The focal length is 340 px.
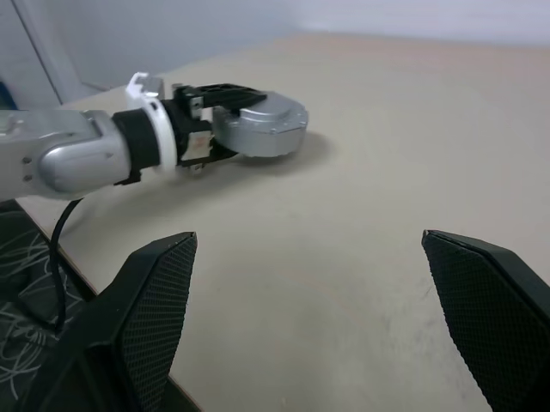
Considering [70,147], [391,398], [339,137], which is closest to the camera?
[391,398]

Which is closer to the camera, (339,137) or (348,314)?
(348,314)

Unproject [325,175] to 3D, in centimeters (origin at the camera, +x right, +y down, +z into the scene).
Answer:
(4.9, -2.8, 30.5)

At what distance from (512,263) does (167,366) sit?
78mm

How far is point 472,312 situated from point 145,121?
0.24 meters

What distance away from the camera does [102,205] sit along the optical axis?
1.002 ft

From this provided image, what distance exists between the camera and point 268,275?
218 millimetres

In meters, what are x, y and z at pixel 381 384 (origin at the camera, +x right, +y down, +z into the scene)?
(0.053, 0.084, 0.160)

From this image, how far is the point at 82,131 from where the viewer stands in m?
0.23

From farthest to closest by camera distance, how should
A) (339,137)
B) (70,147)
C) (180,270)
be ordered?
1. (339,137)
2. (70,147)
3. (180,270)

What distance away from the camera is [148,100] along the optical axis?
0.841 ft

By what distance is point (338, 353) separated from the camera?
0.17 meters

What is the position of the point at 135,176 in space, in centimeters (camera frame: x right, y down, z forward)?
(-10.4, -2.3, 26.2)

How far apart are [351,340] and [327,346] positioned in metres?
0.01

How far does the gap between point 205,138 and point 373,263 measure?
0.16 metres

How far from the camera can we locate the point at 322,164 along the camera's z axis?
1.048ft

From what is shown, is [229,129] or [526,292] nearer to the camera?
[526,292]

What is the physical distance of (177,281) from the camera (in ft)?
0.28

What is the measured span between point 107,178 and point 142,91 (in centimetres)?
7.7

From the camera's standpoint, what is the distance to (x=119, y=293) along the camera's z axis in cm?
6.4

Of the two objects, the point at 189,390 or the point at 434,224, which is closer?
the point at 189,390

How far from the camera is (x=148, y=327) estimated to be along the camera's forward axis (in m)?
0.07
